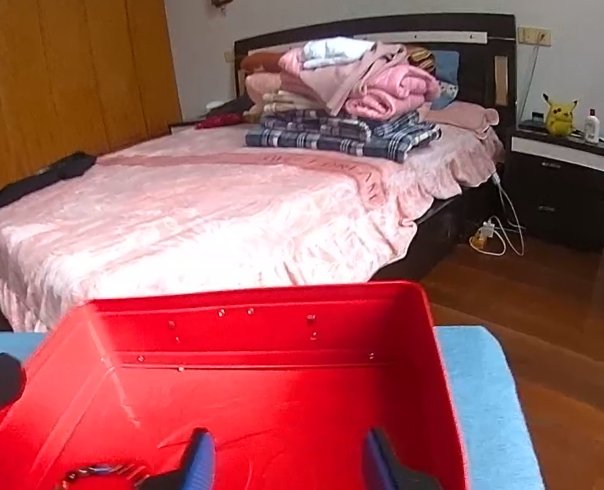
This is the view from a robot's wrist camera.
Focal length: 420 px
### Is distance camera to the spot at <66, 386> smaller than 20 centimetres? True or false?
false

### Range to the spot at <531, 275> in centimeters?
139.4

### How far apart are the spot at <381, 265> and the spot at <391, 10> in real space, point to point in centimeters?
179.8

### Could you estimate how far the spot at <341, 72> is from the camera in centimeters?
116.1

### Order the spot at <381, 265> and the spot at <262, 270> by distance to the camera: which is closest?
spot at <262, 270>

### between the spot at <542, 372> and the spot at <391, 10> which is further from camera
spot at <391, 10>

